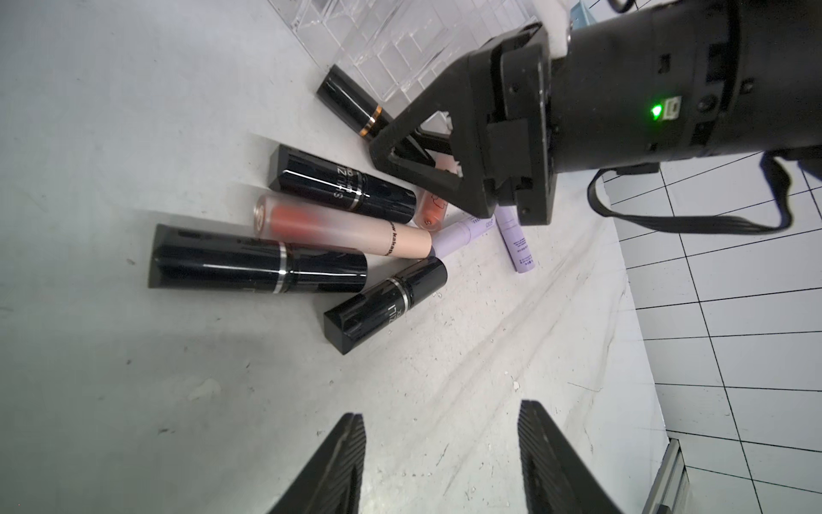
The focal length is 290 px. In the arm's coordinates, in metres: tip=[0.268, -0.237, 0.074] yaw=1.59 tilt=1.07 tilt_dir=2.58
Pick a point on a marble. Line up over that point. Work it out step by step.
Marble: pixel (175, 398)
Spot straight below the gripper: (425, 421)
Error right in the picture ~ -0.061 m
Error up in the picture ~ 0.007 m
Picture right, in the arm's axes = (cos(yaw), sin(yaw)) = (cos(1.59), sin(1.59)) = (-0.019, 1.000)
Picture up, in the arm's axes = (-sin(yaw), cos(yaw)) = (-1.000, -0.019)
Move = error right * picture right + error up * picture up = -0.061 * (-0.019, 1.000) + 0.007 * (-1.000, -0.019) = (-0.006, -0.061) m
Target = tip + move = (0.268, -0.237) + (-0.006, -0.061) = (0.262, -0.298) m
Length of the move = sqrt((-0.006)**2 + (-0.061)**2) = 0.061 m
Lined up before moving (within 0.02 m)? 0.061 >= 0.02, so no
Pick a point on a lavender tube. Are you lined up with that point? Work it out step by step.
Lavender tube: pixel (518, 249)
Spot straight below the gripper: (425, 421)
Error right in the picture ~ 0.156 m
Error up in the picture ~ 0.112 m
Picture right, in the arm's axes = (cos(yaw), sin(yaw)) = (cos(1.59), sin(1.59)) = (-0.019, 1.000)
Picture up, in the arm's axes = (-sin(yaw), cos(yaw)) = (-1.000, -0.019)
Move = error right * picture right + error up * picture up = 0.156 * (-0.019, 1.000) + 0.112 * (-1.000, -0.019) = (-0.115, 0.154) m
Target = tip + move = (0.268, -0.237) + (-0.115, 0.154) = (0.153, -0.083) m
Length of the move = sqrt((-0.115)**2 + 0.154**2) = 0.192 m
Lined up (within 0.02 m)? 0.192 >= 0.02, so no
